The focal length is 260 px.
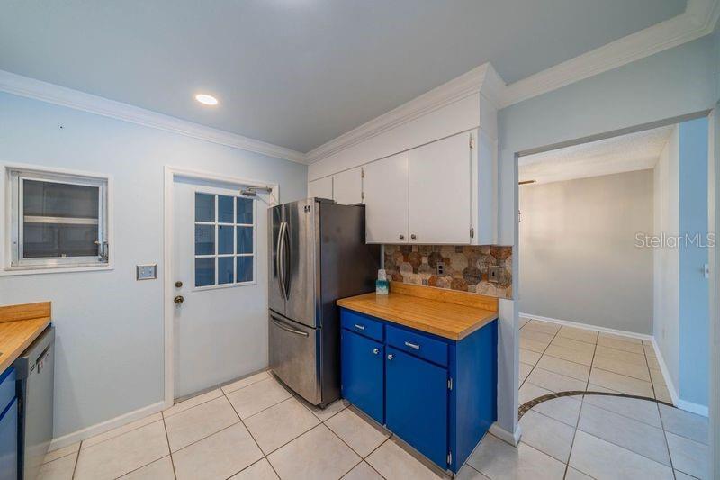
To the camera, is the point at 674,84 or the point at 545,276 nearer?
the point at 674,84

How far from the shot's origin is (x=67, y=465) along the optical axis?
1604 mm

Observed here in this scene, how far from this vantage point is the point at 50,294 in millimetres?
1732

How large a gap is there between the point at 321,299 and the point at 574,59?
2293 millimetres

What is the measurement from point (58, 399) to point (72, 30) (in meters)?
2.27

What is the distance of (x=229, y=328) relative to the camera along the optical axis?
255 centimetres

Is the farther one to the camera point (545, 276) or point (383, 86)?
point (545, 276)

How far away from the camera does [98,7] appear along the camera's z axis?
1150 millimetres

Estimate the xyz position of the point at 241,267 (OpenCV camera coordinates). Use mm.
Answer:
(-1228, 289, 2656)

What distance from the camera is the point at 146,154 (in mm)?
2082

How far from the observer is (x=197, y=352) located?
2.37 metres

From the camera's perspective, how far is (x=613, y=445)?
5.81 feet

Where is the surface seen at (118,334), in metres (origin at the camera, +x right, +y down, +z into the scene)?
(-1.85, 0.72, 1.96)

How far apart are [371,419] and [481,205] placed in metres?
1.81

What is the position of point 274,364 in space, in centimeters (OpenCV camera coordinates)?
(-85, 125, 257)

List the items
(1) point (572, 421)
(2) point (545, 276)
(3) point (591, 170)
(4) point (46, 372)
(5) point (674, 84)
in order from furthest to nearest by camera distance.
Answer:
(2) point (545, 276), (3) point (591, 170), (1) point (572, 421), (4) point (46, 372), (5) point (674, 84)

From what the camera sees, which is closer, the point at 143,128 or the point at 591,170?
the point at 143,128

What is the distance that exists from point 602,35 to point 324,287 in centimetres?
229

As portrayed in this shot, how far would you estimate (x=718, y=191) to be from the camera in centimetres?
118

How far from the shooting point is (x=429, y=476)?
153 cm

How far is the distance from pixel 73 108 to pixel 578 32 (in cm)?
318

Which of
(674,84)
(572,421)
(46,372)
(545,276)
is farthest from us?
(545,276)

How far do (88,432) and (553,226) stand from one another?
6.01 metres
